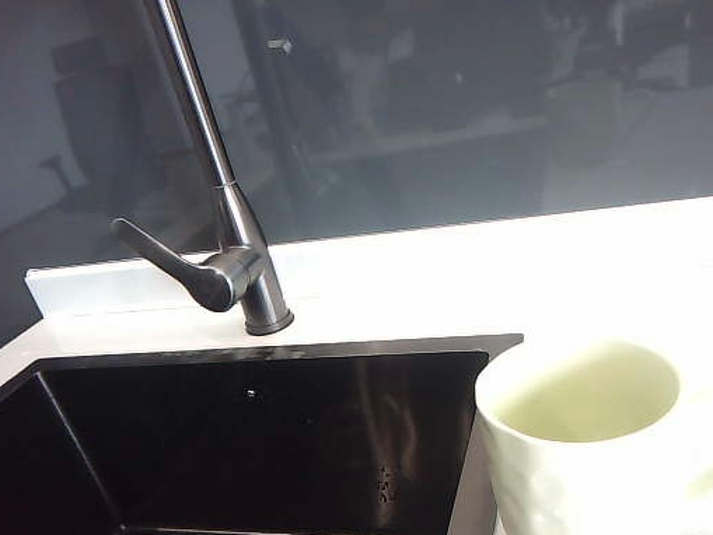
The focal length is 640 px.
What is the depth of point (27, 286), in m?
0.769
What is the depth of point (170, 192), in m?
0.665
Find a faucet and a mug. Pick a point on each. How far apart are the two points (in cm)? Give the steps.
Faucet: pixel (237, 273), depth ≈ 54.5 cm
Mug: pixel (601, 423), depth ≈ 30.9 cm
Offset across the image ≈ 25.4 cm
Depth offset = 54.5 − 30.9 = 23.6 cm
Distance = √(offset across the image² + depth offset²) = √(25.4² + 23.6²) = 34.7 cm
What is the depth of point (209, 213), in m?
0.665
